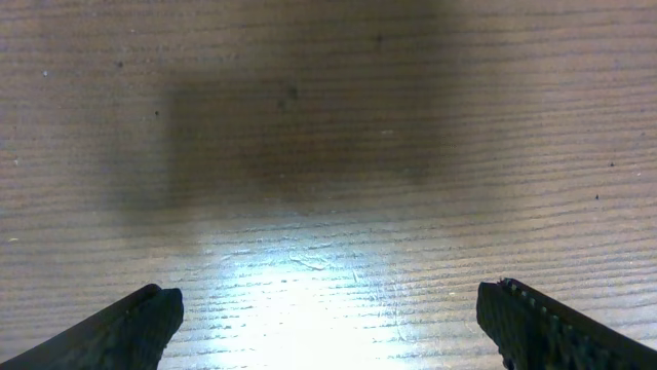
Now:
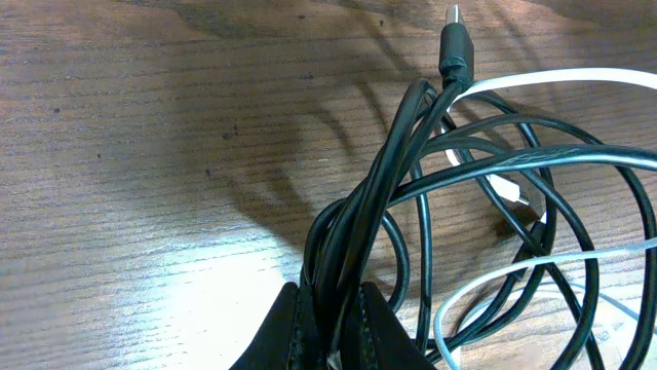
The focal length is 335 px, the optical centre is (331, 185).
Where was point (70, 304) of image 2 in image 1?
[121, 263]
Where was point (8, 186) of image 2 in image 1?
[73, 139]
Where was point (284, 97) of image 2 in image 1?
[349, 59]
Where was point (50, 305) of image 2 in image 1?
[104, 262]
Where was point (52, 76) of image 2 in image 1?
[118, 29]
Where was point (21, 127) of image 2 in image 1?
[87, 81]
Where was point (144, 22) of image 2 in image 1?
out of view
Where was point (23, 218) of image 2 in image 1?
[84, 172]
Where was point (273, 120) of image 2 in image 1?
[336, 84]
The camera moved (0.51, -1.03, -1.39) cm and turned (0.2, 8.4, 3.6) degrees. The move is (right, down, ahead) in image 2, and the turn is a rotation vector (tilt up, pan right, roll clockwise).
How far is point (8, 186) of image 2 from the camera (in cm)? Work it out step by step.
Same point in image 1: (73, 139)
Lens distortion: small
With the camera's turn undone = (73, 139) rotated by (-0.2, -8.4, -3.6) degrees = (-19, 154)
Parallax in y = 154 - 186 = -32 px
Pixels from centre = 154 - 185 = -31 px
Depth = (focal length · move down - pixels from centre · move ahead) / parallax = (335 · (-1.03) - (-31) · (-1.39)) / (-32) = (-345.05 - 43.09) / (-32) = -388.14 / (-32) = 12.1 cm
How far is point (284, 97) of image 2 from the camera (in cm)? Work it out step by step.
Same point in image 1: (349, 59)
Lens distortion: small
With the camera's turn undone = (349, 59) rotated by (-0.2, -8.4, -3.6) degrees = (292, 60)
Parallax in y = 60 - 97 = -37 px
Pixels from centre = 60 - 185 = -125 px
Depth = (focal length · move down - pixels from centre · move ahead) / parallax = (335 · (-1.03) - (-125) · (-1.39)) / (-37) = (-345.05 - 173.75) / (-37) = -518.8 / (-37) = 14.0 cm
